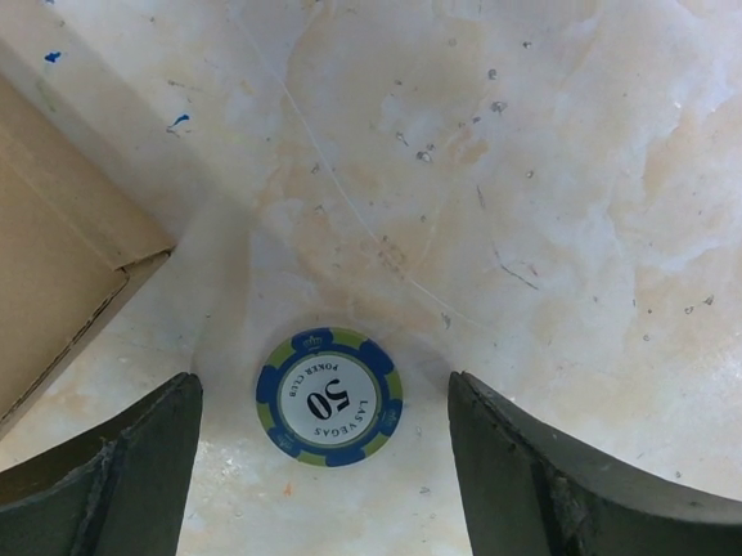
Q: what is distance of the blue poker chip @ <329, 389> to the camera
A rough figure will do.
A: about 15 cm
